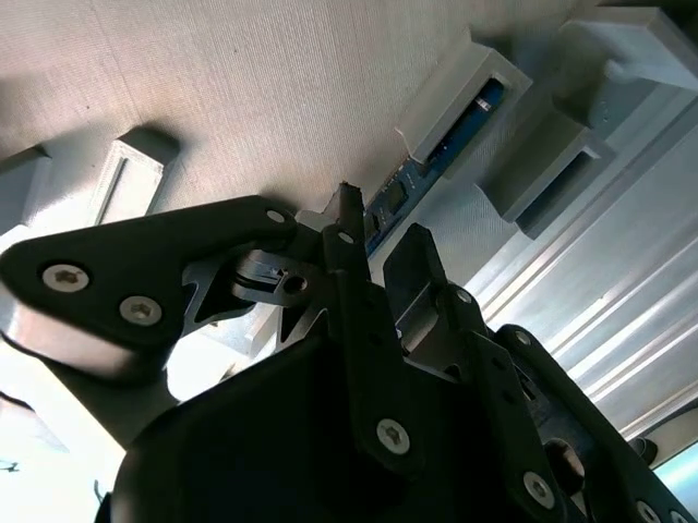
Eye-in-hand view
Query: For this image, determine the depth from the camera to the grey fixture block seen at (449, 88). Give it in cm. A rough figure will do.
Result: About 12 centimeters
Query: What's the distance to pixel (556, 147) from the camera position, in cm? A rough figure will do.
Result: About 13 centimeters
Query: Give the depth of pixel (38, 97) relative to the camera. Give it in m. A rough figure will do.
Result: About 0.14 meters
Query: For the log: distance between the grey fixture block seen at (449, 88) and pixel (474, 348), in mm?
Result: About 74 millimeters
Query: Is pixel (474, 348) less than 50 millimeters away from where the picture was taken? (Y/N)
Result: N
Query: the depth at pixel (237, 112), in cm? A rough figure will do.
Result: About 14 centimeters
